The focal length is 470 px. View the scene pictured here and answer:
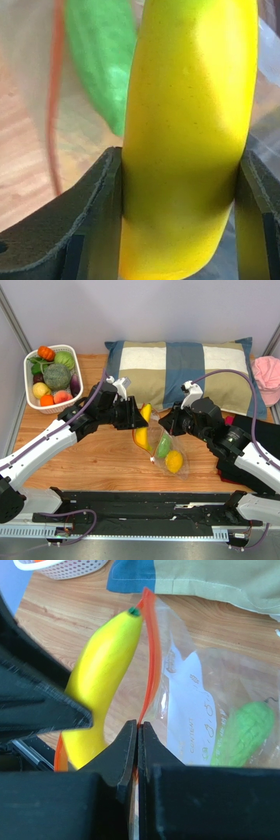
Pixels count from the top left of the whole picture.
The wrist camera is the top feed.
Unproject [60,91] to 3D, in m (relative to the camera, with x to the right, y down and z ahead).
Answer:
(-0.059, -0.037, 0.354)

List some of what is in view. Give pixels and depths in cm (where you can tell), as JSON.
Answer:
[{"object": "yellow banana", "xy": [192, 83], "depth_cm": 11.2}, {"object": "clear zip-top bag", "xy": [43, 29]}]

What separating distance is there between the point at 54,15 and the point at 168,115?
0.813ft

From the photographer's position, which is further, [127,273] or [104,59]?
[104,59]

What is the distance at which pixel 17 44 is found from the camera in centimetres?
33.4

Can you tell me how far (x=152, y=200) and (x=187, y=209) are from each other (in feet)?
0.033

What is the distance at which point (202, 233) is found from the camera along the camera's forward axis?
13.4 cm

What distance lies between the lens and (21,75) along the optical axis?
1.114 feet

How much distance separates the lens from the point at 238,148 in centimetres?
12.4

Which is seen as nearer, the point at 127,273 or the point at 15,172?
the point at 127,273

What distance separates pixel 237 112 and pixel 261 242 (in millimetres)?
40

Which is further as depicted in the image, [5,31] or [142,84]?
[5,31]

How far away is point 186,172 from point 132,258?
0.034 metres

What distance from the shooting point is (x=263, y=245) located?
0.086 metres

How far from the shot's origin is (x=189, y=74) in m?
0.111

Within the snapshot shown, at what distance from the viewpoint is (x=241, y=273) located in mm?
118

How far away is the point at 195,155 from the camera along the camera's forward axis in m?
0.121

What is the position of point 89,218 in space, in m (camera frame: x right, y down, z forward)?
(-0.009, 0.015, 0.091)
